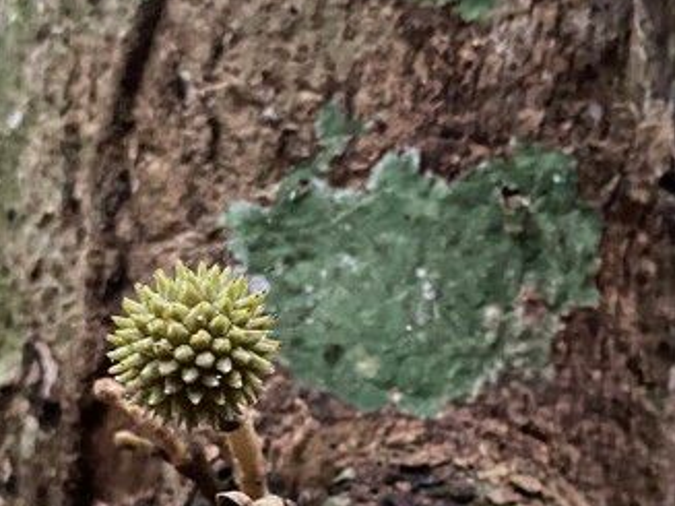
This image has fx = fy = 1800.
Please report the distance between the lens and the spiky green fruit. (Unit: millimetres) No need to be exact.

250 mm

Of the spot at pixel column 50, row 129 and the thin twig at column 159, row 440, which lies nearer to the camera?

the thin twig at column 159, row 440

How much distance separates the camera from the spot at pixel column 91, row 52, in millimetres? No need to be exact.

302 mm

